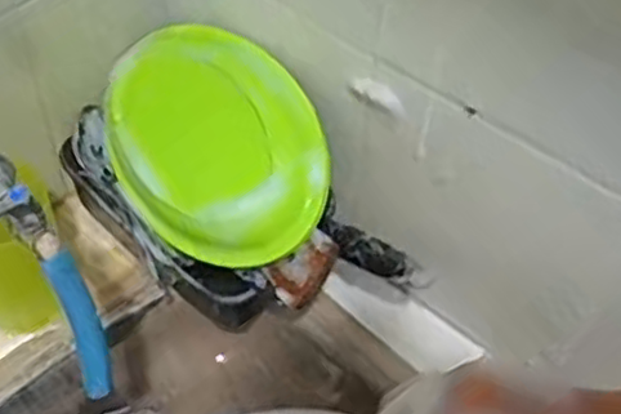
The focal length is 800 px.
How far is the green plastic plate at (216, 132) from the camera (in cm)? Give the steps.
Edge pixels: (218, 27), (218, 267)
Physical size ≈ 18.4 cm
Size in pixels = 267 - 27 = 240 px
Depth = focal length · physical size / size in pixels = 800 · 18.4 / 240 = 61.3 cm
